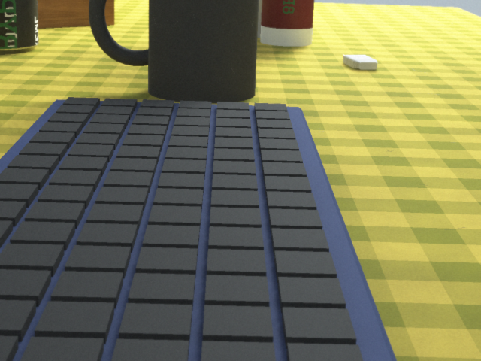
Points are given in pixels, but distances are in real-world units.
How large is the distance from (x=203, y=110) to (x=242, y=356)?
0.250 m

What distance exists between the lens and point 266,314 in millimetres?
211

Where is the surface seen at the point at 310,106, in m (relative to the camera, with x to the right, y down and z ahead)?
(0.042, -0.045, 0.532)

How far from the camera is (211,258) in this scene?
0.245 m

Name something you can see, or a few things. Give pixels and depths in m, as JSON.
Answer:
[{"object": "plug", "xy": [360, 62], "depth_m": 0.664}]

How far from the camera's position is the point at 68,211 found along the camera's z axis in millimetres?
279

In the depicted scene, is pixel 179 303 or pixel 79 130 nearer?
pixel 179 303

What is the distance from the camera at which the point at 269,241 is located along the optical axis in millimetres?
268

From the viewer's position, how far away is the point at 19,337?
20.0 centimetres

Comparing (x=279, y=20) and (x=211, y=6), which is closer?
(x=211, y=6)

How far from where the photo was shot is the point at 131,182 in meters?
0.311

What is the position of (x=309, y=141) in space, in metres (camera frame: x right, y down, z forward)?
(0.030, -0.017, 0.391)

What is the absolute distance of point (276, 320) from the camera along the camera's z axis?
21.6 centimetres

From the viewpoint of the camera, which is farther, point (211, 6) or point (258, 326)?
point (211, 6)

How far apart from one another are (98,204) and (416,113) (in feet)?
0.930

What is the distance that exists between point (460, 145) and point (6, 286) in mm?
289

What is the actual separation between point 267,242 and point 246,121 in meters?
0.151

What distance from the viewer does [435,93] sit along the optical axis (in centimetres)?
58.6
